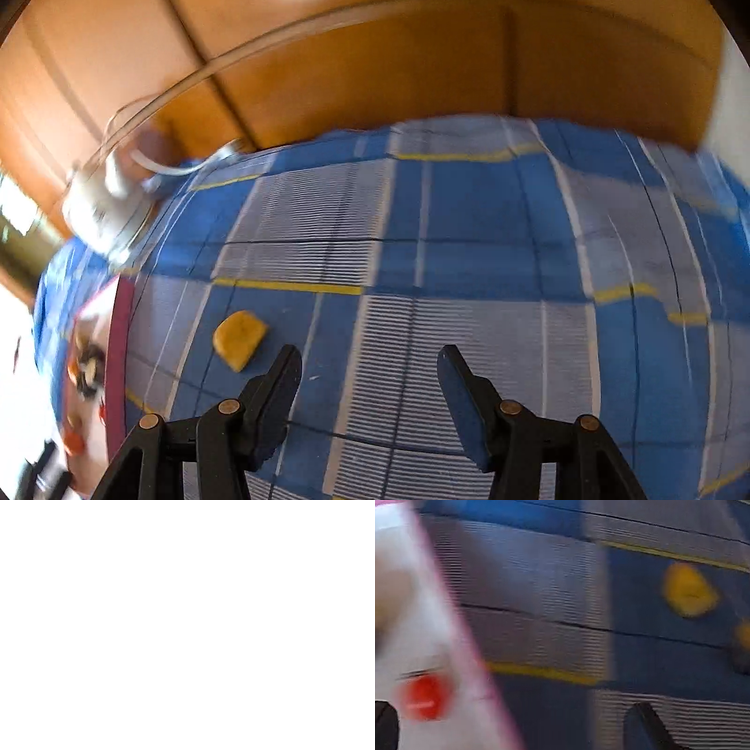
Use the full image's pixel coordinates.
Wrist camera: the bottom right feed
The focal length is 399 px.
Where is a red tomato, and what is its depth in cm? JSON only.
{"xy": [425, 697], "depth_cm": 19.5}
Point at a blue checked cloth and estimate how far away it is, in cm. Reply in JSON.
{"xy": [626, 657], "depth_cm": 25.7}
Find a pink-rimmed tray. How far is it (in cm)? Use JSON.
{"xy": [447, 603], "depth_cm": 23.5}
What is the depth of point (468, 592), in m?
0.286
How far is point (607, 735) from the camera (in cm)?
21.1
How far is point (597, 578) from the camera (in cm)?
31.5
